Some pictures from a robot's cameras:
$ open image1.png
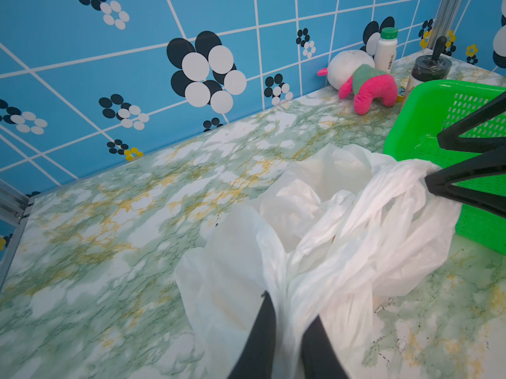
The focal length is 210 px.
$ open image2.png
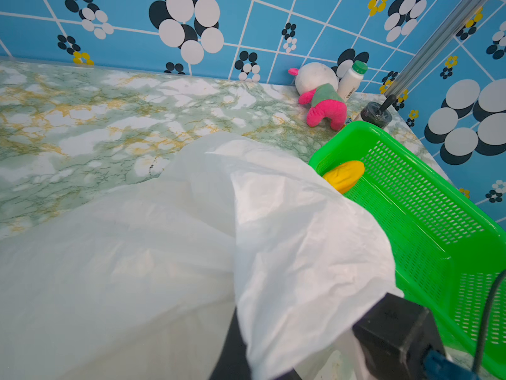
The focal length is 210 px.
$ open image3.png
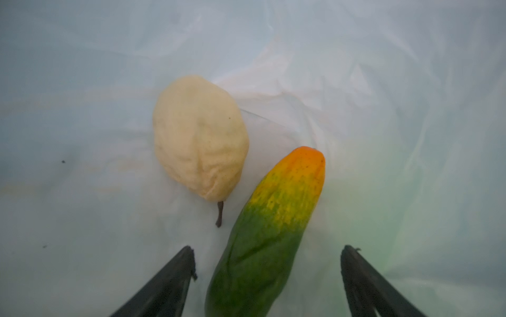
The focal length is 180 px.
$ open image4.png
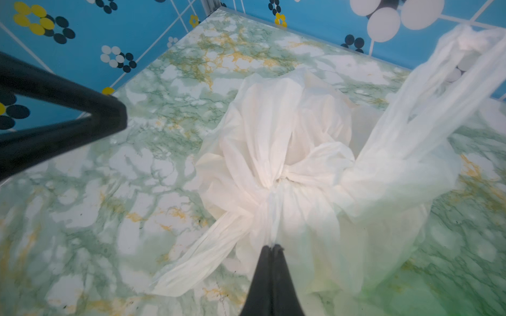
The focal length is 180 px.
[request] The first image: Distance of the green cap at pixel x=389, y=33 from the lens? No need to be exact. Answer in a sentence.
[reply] From where the picture was taken, the green cap at pixel x=389, y=33 is about 46 cm away.
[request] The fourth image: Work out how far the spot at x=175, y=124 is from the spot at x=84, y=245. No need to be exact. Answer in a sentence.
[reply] The distance of the spot at x=175, y=124 from the spot at x=84, y=245 is about 21 cm.
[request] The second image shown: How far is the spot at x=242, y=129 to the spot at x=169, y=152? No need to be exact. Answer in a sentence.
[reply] The 3D distance between the spot at x=242, y=129 and the spot at x=169, y=152 comes to 17 cm.
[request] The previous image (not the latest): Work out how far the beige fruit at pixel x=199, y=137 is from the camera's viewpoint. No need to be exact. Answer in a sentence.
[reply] The image puts the beige fruit at pixel x=199, y=137 at a depth of 11 cm.
